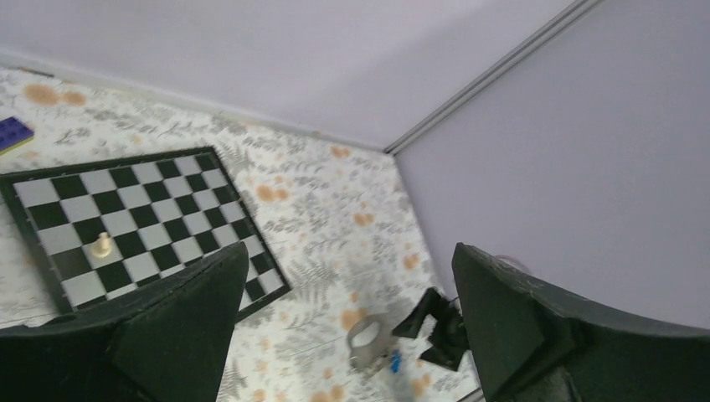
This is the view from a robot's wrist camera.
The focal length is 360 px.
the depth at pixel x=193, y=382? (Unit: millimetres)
The depth is 98 mm.
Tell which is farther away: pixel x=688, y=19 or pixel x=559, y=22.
Pixel x=559, y=22, I'd say.
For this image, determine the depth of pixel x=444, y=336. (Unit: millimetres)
643 mm from the camera.
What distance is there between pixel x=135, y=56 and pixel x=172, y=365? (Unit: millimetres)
Around 690 mm.
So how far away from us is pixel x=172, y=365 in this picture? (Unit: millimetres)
Roughly 87 mm from the viewpoint.
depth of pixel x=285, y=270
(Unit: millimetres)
About 694 mm.
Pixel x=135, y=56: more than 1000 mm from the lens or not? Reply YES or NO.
NO
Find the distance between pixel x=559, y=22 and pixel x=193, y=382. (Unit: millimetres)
Looks like 1016 mm.
